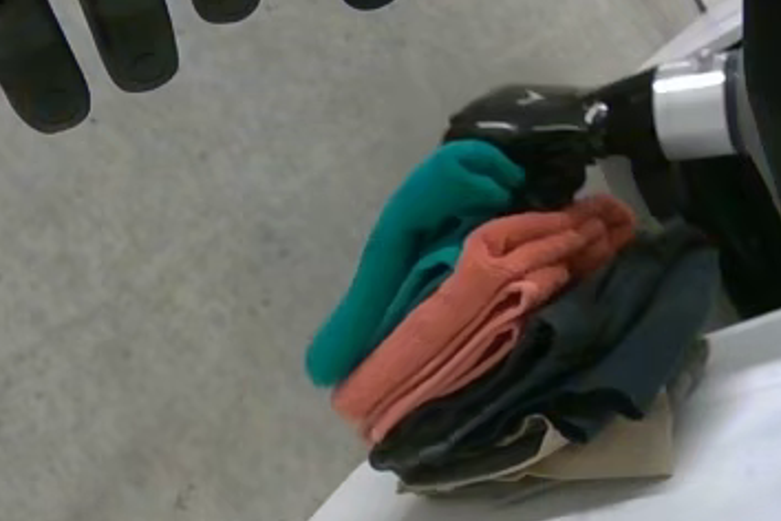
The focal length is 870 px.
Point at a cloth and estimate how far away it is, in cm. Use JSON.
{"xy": [523, 259], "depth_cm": 53.0}
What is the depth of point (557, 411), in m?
0.541
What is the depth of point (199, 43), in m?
1.027
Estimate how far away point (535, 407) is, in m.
0.548
